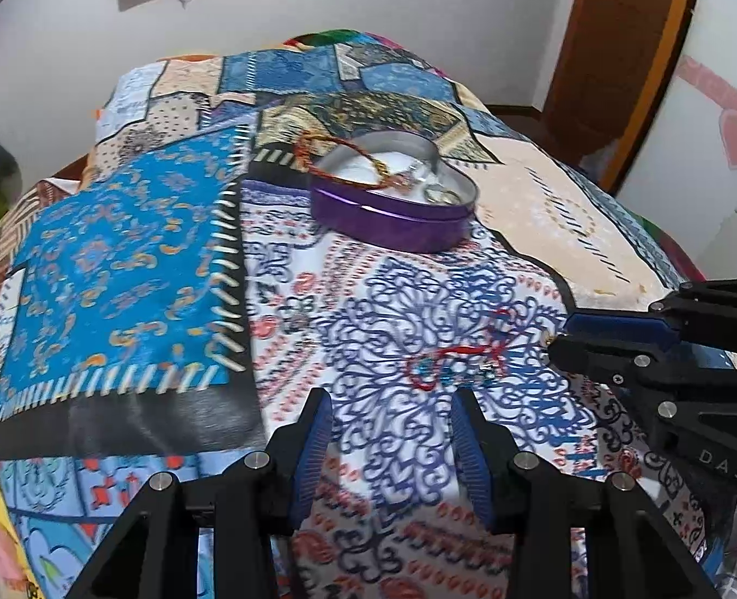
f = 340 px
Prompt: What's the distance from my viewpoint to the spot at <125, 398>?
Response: 117 millimeters.

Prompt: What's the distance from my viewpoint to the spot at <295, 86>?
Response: 572 millimeters.

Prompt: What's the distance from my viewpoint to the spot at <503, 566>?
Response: 78 millimeters.

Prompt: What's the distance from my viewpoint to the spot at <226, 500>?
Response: 63 millimeters.

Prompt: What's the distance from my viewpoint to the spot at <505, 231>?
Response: 226 millimeters.

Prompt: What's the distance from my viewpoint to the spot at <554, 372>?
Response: 140 millimeters.

